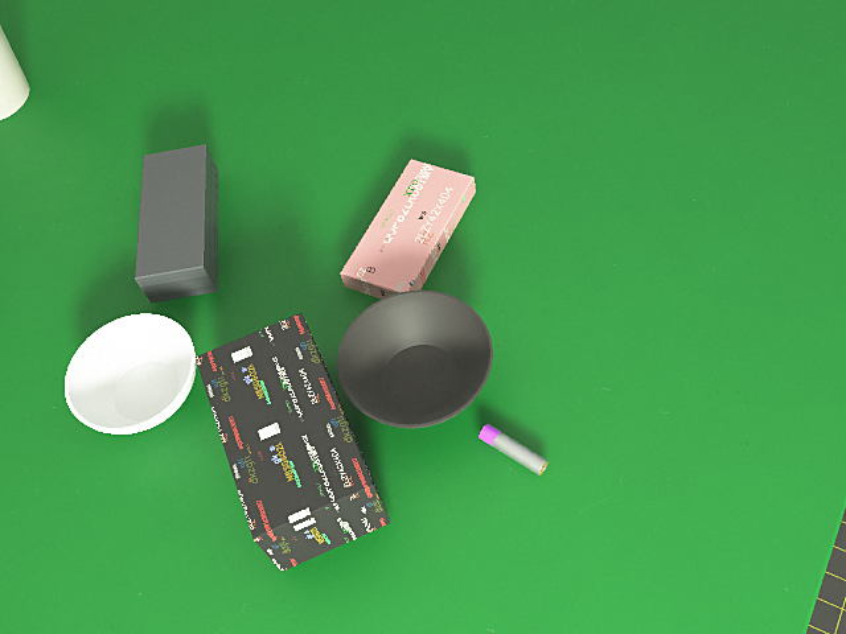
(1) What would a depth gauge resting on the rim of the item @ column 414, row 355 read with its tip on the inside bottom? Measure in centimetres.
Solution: 3
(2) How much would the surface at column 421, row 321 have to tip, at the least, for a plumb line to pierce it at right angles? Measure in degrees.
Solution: 51
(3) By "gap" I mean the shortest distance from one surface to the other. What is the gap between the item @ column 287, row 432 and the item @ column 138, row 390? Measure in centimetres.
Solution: 1
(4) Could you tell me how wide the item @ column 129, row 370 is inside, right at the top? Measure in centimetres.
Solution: 8
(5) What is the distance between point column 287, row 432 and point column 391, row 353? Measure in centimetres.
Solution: 10
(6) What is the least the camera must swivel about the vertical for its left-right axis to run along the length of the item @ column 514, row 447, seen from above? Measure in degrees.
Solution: 37
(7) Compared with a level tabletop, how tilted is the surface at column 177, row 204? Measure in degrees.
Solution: 0
